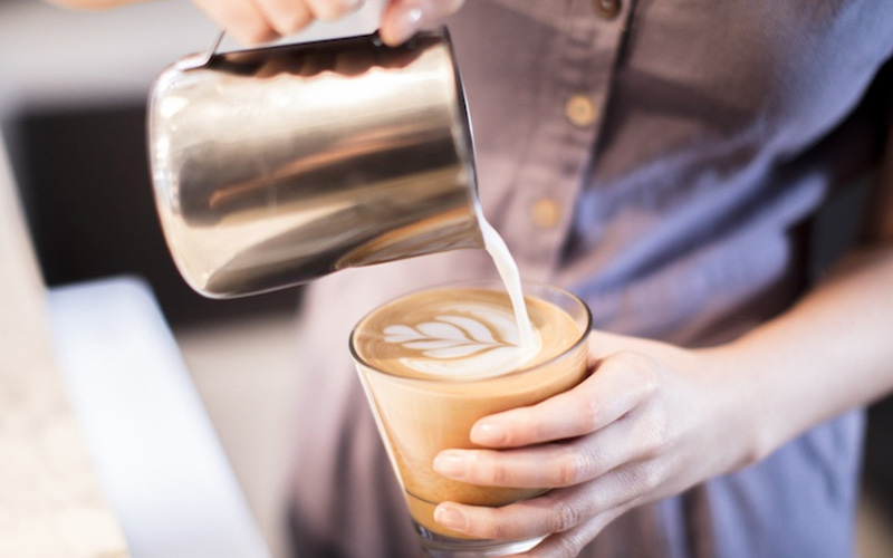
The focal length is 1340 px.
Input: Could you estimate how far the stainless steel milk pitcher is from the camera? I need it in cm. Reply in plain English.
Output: The stainless steel milk pitcher appears at a camera distance of 43.8 centimeters.
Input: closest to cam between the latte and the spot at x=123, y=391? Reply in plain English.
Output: In the depth comparison of the latte and the spot at x=123, y=391, the closer one is the latte.
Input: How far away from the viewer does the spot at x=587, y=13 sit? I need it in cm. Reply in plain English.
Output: The camera's distance to the spot at x=587, y=13 comes out to 55.2 centimeters.
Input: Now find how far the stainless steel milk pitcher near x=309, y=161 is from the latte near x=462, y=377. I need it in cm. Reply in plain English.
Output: A string stretched from the latte near x=462, y=377 to the stainless steel milk pitcher near x=309, y=161 would measure 9.7 centimeters.
